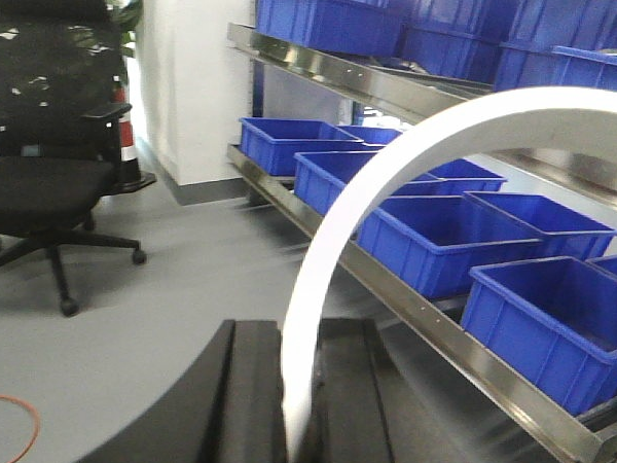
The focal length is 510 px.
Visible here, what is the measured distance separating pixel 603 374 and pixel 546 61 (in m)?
0.88

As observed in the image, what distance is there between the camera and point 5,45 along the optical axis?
5.955ft

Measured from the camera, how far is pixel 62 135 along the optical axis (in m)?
1.97

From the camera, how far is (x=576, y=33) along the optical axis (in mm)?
1428

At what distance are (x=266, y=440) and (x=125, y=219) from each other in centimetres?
242.5

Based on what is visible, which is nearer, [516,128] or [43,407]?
[516,128]

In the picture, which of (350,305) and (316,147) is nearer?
(350,305)

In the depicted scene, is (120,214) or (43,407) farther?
(120,214)

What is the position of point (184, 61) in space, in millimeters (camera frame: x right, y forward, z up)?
(-542, 2185, 745)

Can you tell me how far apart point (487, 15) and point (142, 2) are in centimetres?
168.2

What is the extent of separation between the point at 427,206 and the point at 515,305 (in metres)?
0.65

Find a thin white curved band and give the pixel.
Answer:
(383, 158)

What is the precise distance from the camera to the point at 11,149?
1.94 meters

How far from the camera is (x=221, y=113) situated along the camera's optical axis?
236.8 cm

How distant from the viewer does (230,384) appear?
0.286 feet

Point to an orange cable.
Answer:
[37, 424]

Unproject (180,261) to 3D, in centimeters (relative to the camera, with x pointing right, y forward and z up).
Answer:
(-52.7, 208.6, -12.4)

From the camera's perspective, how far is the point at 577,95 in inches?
5.12

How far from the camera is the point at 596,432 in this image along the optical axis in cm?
107.3
